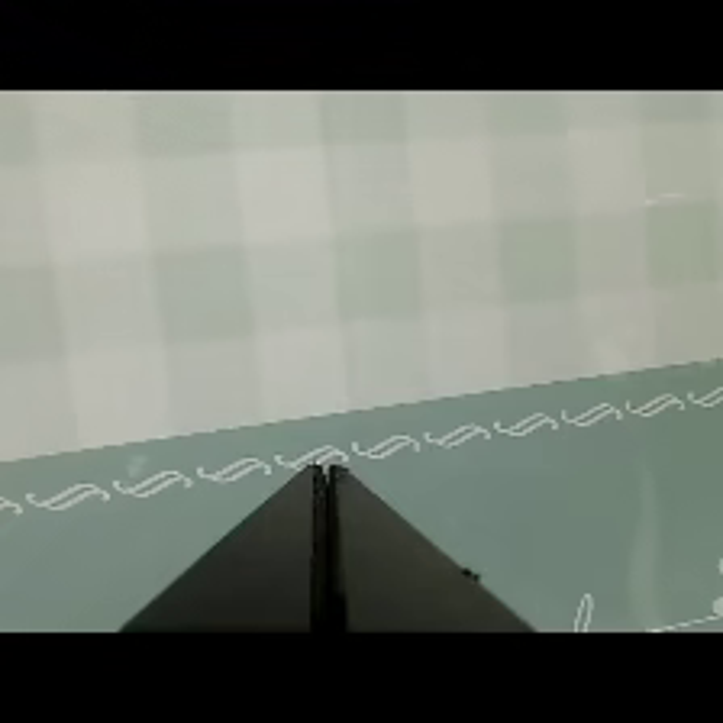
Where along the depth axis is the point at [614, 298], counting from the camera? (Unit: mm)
378mm

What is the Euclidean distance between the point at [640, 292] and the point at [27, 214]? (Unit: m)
0.284m

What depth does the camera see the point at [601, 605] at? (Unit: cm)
38.5cm

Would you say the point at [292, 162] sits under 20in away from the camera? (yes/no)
Yes

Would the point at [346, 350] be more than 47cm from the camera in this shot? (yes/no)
No

